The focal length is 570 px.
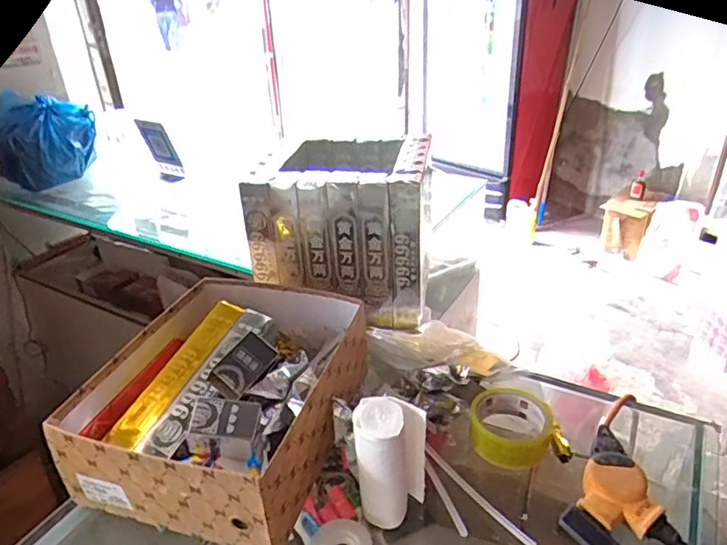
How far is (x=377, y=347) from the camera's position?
0.79 m

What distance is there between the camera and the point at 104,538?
0.71 metres

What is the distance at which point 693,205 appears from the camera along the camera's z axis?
2130 millimetres

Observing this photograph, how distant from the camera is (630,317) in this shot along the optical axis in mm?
2138

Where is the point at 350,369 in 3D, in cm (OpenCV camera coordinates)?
(-1.6, 11.6, 68.3)

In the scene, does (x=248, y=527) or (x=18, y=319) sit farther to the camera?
(x=18, y=319)

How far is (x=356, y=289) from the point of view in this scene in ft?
2.66

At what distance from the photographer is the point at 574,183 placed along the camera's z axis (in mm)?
2476

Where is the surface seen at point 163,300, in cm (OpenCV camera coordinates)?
(-44.3, 6.1, 125.7)

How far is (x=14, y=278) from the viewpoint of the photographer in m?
1.48

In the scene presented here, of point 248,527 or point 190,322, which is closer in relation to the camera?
point 248,527

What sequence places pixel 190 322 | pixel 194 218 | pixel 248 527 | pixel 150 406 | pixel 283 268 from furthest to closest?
pixel 194 218, pixel 283 268, pixel 190 322, pixel 150 406, pixel 248 527

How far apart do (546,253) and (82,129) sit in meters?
1.90

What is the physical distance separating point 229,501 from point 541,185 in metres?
2.20

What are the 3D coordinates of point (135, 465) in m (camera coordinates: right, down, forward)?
(-0.209, 0.178, 0.522)

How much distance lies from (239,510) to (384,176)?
442 millimetres

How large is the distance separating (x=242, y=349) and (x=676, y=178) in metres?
2.28

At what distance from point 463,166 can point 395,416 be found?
206.4 cm

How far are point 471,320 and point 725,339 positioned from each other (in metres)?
0.97

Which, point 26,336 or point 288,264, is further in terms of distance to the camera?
point 26,336

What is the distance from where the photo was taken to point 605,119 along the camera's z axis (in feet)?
6.81

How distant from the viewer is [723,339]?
6.023 feet

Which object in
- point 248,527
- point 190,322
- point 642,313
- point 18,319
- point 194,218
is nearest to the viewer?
point 248,527
